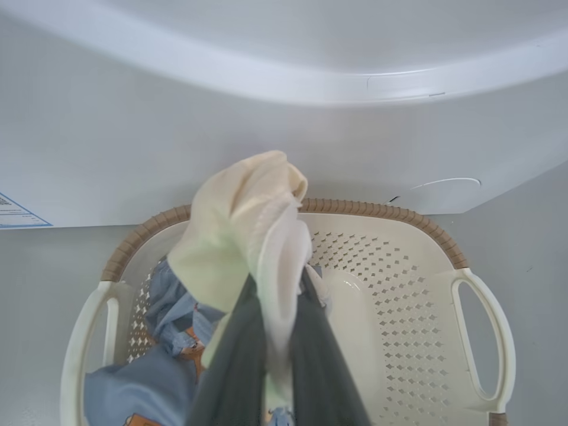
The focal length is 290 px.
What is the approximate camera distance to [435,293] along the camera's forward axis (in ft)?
0.892

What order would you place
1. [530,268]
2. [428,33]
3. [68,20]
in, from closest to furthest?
[68,20] < [428,33] < [530,268]

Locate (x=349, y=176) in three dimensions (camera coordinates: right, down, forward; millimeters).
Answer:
(62, -34, 272)

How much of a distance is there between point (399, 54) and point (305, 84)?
57mm

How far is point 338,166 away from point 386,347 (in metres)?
0.216

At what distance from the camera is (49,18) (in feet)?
0.355

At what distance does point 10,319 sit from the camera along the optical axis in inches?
10.94

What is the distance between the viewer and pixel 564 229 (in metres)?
0.482

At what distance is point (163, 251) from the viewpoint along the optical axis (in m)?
0.237

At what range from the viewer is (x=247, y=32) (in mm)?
140

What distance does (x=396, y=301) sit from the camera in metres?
0.319

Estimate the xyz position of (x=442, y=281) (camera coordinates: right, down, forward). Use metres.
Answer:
(0.144, 0.062, 0.264)

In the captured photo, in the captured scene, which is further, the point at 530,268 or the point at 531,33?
the point at 530,268

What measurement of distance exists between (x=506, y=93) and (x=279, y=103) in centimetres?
14.8

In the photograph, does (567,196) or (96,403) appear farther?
(567,196)

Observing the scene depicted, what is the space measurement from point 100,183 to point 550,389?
22.62 inches

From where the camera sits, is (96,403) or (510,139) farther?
(510,139)

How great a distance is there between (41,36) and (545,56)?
0.256 m

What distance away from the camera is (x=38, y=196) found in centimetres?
22.6

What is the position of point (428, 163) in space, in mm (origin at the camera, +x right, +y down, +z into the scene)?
(134, -46, 269)

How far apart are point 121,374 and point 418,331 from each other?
0.848 ft

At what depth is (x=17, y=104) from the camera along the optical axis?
0.450 feet

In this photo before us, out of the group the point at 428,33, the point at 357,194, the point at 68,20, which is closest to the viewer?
the point at 68,20
